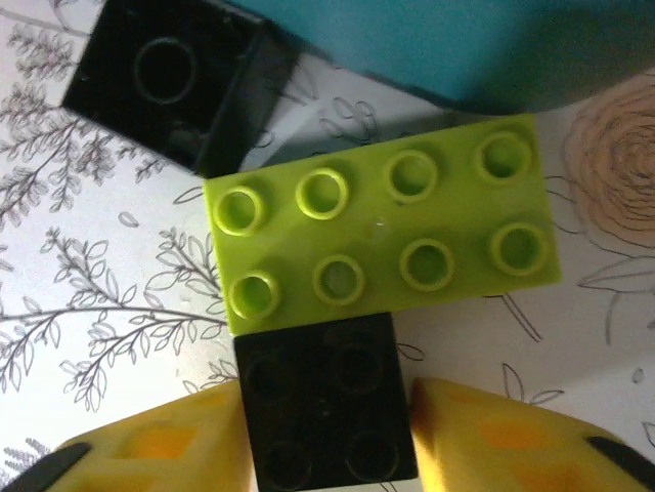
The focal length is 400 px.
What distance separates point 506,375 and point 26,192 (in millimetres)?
129

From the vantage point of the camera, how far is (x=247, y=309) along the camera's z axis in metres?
0.076

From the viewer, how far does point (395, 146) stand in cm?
7.3

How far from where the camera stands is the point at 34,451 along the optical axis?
0.105 m

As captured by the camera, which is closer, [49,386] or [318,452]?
[318,452]

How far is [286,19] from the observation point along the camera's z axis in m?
0.068

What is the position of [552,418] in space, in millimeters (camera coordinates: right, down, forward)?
(39, 30, 69)

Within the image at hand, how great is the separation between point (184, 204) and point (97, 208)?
0.024 meters

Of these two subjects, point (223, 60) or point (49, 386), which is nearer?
point (223, 60)

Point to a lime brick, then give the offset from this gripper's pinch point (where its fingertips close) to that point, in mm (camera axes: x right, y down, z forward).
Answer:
[379,226], offset (8, -39, -20)

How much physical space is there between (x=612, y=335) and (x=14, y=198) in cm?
15.1

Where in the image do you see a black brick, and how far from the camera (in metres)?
(174, 77), 0.076 metres

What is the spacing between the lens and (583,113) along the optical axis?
0.088 meters

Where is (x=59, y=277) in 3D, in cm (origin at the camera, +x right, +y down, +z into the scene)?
(-7.1, 0.8, 10.3)

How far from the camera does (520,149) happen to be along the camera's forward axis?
0.223ft

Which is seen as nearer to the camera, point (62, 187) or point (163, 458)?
point (163, 458)

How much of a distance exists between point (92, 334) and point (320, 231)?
7.1cm

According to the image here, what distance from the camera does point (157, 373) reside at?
101 mm

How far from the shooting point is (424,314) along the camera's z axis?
0.304 feet
